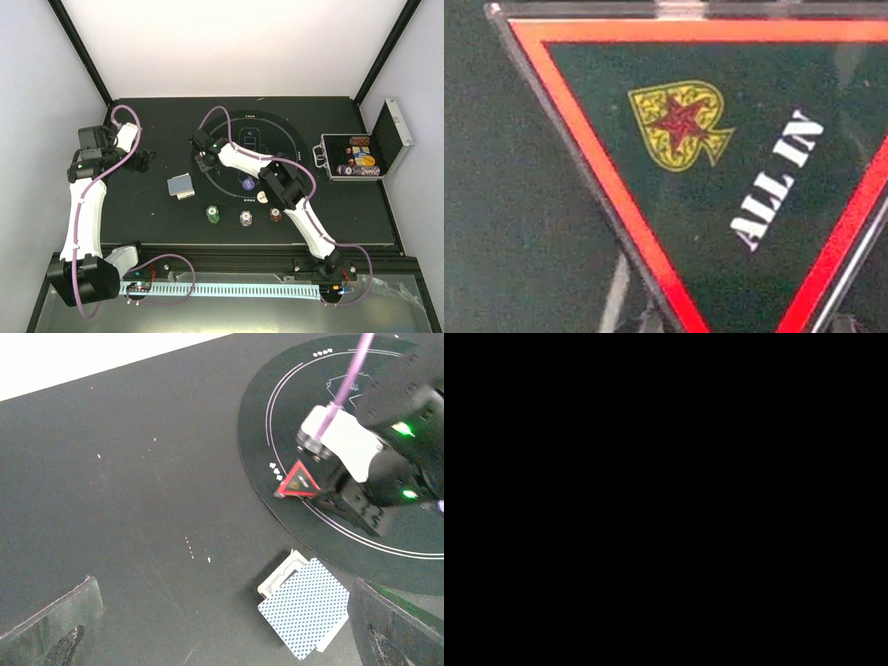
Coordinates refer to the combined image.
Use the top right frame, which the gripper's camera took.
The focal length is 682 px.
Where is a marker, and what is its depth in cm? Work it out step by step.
Pixel: (746, 155)
Opposite edges: (489, 17), (878, 235)
Apparent size = sqrt((878 - 489)**2 + (235 - 17)**2) = 446 px
Real size ~ 5.8 cm
Distance from the camera = focal length * real size / apparent size = 682 * 5.8 / 446 = 8.9 cm
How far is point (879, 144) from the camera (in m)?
0.088
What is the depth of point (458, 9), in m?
0.097
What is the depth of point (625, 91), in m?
0.086
